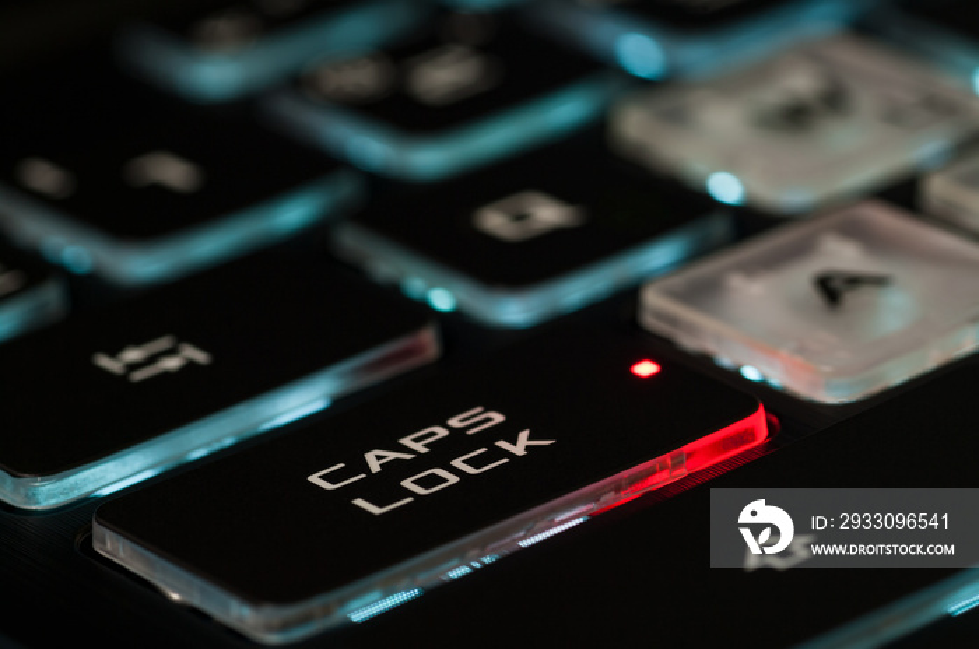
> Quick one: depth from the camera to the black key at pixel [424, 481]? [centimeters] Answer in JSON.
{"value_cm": 11}
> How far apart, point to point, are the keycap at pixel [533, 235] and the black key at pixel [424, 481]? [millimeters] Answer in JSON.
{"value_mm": 24}
